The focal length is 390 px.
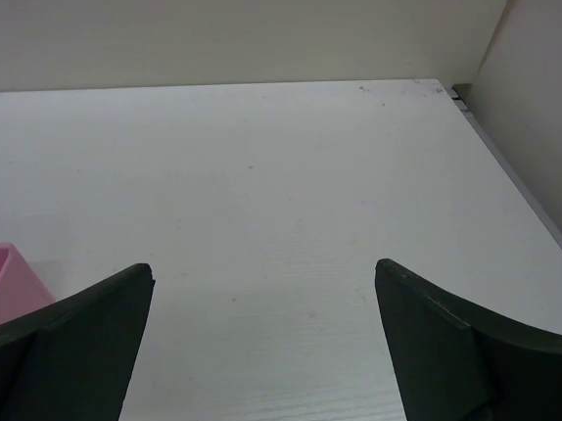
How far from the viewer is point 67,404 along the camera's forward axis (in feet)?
0.286

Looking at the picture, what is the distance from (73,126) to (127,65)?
4.07 inches

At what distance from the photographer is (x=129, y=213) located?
1.136 feet

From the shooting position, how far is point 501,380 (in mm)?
65

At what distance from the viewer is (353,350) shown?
26.3 cm

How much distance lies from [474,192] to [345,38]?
0.243 m

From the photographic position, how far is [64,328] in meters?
0.087

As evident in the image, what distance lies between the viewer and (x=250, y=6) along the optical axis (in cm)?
44.0

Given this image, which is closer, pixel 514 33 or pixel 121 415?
pixel 121 415

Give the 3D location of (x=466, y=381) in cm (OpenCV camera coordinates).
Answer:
(3.8, 3.5, 7.8)

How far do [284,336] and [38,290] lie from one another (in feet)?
0.555

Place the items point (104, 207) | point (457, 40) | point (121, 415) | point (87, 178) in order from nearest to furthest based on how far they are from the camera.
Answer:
1. point (121, 415)
2. point (104, 207)
3. point (87, 178)
4. point (457, 40)

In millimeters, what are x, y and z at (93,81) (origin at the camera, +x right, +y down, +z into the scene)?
(-237, -162, 486)

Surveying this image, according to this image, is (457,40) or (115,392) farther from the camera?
(457,40)

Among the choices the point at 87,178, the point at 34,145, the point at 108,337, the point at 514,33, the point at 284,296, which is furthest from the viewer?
the point at 514,33

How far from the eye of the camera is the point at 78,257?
0.312 m

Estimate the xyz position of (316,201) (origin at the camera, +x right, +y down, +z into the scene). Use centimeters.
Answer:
(3.3, -0.9, 36.2)

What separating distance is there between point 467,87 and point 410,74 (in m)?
0.090

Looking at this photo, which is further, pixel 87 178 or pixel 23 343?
pixel 87 178

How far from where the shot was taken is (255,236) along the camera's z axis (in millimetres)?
331

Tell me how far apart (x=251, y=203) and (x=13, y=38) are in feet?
1.143

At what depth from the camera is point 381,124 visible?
1.483 feet

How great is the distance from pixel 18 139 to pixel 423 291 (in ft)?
1.521
